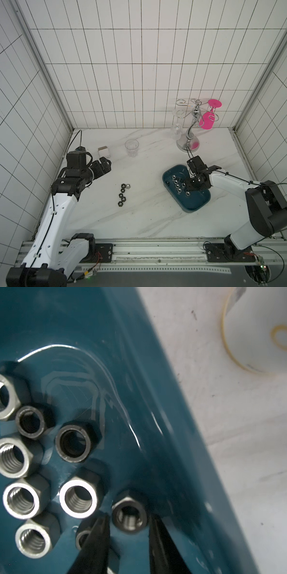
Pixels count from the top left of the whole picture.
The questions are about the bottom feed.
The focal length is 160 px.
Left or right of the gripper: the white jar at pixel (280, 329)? That's right.
